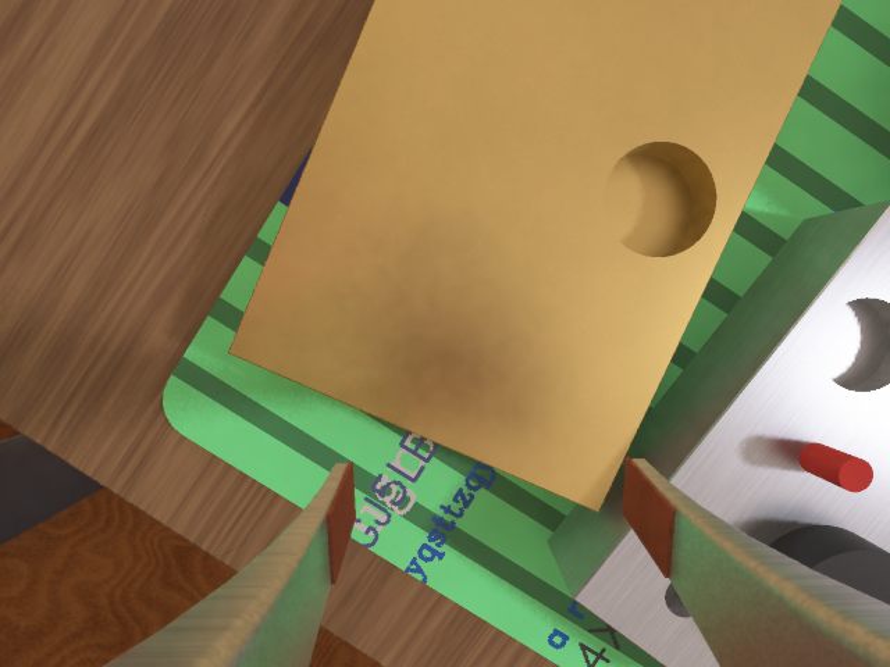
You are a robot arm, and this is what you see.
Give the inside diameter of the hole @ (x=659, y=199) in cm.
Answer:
about 3.5 cm
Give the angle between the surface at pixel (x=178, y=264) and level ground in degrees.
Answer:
about 0°
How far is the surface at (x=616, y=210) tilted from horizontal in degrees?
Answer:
about 0°
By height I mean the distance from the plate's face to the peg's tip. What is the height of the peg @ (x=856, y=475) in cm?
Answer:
about 1.4 cm
